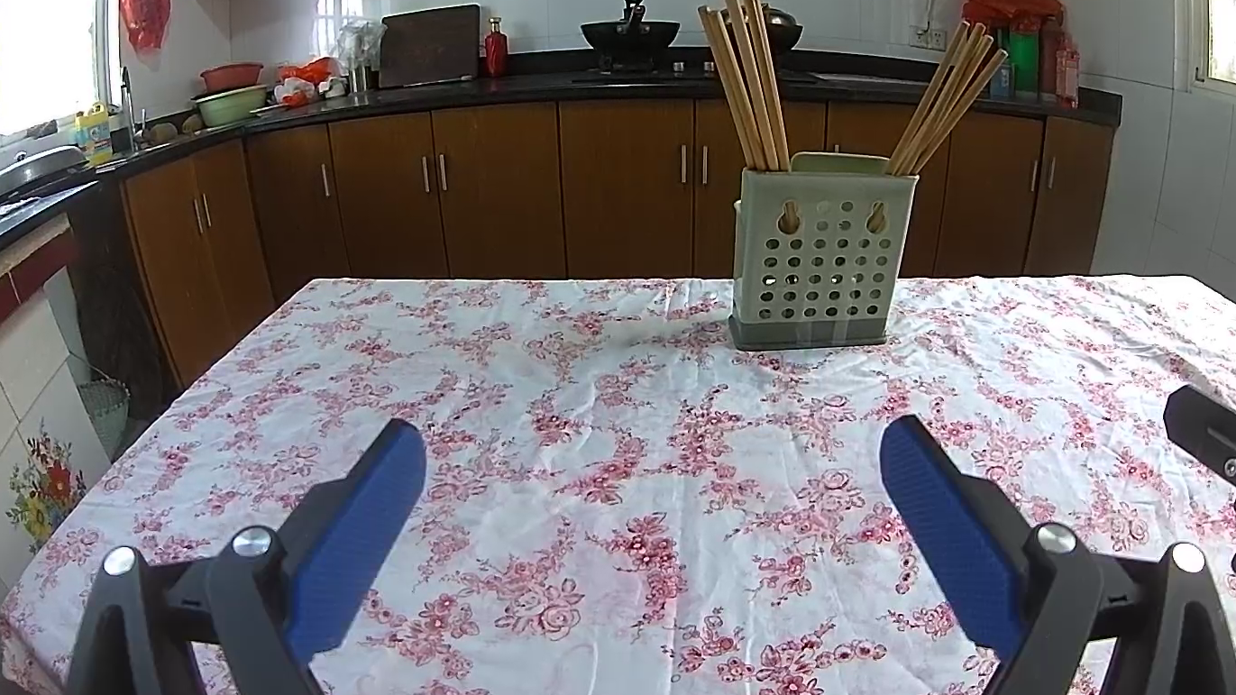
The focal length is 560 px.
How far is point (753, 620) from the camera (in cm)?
20.6
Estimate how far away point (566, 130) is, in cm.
149.9
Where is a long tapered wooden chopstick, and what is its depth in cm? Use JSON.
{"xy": [765, 124], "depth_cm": 34.5}
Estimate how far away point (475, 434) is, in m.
0.33
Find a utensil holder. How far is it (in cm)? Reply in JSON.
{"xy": [816, 283], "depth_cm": 41.0}
